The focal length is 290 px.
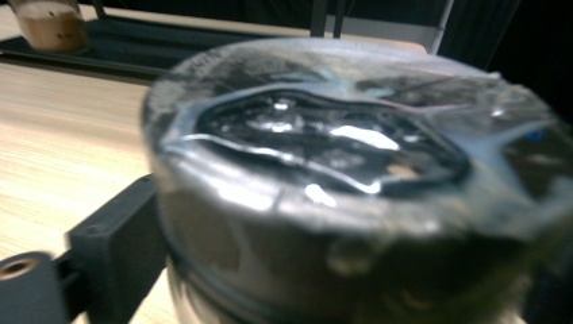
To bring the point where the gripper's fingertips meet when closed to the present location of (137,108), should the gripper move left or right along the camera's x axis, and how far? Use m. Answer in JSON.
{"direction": "left", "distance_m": 0.148}

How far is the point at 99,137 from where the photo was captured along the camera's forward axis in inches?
9.22

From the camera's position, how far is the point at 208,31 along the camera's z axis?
463 mm

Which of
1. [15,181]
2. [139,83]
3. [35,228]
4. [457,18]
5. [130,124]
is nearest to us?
[35,228]

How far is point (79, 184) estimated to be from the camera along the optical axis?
18.8cm

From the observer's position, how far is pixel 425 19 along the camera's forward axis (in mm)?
1818

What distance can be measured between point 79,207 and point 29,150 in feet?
0.279

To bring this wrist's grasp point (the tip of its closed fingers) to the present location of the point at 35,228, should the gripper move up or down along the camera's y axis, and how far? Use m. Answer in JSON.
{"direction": "down", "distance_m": 0.030}

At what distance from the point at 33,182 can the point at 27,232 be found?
0.046 meters

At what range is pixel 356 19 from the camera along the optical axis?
1.801 metres

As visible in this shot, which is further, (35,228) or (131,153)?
(131,153)

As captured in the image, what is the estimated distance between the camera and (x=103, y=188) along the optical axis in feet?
0.614

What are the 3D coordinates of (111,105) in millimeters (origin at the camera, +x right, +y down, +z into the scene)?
(-165, -53, 277)

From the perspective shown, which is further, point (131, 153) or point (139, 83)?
point (139, 83)

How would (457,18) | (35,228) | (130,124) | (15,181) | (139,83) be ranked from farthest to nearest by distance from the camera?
1. (457,18)
2. (139,83)
3. (130,124)
4. (15,181)
5. (35,228)

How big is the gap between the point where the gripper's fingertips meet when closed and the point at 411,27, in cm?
199.9

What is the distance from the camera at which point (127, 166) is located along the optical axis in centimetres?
20.6

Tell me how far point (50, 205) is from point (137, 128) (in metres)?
0.093

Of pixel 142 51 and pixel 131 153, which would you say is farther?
pixel 142 51

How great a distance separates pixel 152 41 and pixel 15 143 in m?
0.243

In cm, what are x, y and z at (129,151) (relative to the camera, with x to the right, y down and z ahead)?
(-11.8, -0.7, 22.0)

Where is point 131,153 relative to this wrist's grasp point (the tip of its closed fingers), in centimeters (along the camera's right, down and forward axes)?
(-12.4, -1.3, 10.7)

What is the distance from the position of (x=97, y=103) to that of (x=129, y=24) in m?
0.266

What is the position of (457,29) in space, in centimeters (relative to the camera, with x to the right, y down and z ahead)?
(104.0, -80.7, 176.8)

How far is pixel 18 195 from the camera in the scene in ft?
0.581

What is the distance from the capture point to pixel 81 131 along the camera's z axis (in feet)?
0.782

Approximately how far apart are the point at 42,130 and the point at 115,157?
7.9 cm
